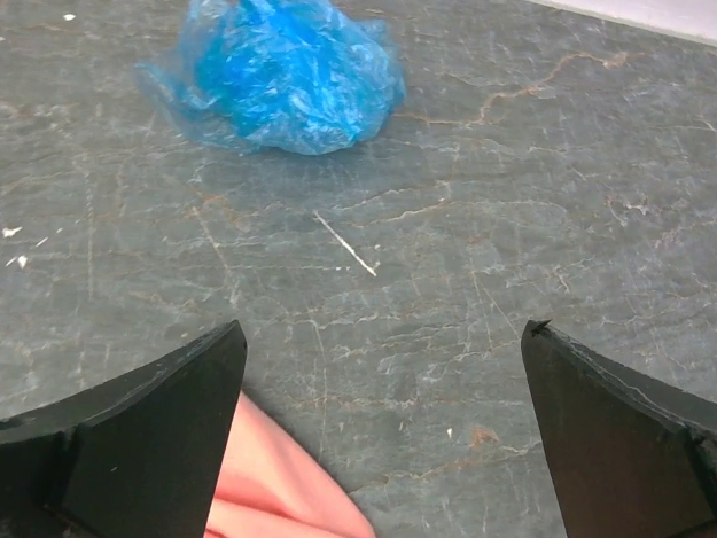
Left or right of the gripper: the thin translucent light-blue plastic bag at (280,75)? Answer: Left
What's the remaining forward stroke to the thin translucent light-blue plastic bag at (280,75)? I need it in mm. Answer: 214 mm
